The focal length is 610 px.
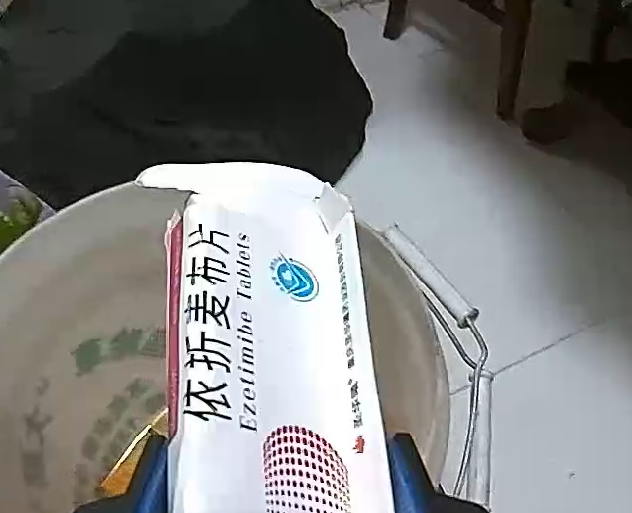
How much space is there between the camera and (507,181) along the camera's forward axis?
3.651 feet

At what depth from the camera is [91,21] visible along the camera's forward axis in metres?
1.037

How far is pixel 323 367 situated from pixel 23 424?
0.267 metres

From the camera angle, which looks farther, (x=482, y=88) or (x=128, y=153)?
(x=482, y=88)

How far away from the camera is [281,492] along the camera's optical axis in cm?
10.0

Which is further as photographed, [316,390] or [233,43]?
[233,43]

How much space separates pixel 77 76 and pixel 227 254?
970 millimetres

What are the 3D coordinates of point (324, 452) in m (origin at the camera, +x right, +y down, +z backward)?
(0.002, 0.037, -0.110)

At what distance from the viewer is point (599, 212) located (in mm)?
1051

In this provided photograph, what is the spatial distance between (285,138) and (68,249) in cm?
81.0

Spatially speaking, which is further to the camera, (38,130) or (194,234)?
(38,130)

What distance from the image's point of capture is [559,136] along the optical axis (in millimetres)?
1152

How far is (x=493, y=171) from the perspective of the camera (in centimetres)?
113.3

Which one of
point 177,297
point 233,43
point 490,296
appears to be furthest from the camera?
point 233,43

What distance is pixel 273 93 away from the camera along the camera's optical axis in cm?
110.4

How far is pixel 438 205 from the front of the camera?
1082 mm

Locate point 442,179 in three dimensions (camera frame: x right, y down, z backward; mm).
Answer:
(240, -147, -1124)

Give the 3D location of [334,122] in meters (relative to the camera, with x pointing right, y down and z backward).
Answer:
(0.037, -0.265, -1.164)

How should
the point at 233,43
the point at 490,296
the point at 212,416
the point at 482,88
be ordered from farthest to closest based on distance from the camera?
1. the point at 482,88
2. the point at 233,43
3. the point at 490,296
4. the point at 212,416

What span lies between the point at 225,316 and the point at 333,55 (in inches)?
45.86

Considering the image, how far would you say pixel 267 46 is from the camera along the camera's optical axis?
1093 mm

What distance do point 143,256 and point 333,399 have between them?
25.5cm

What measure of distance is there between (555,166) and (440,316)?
3.243 ft
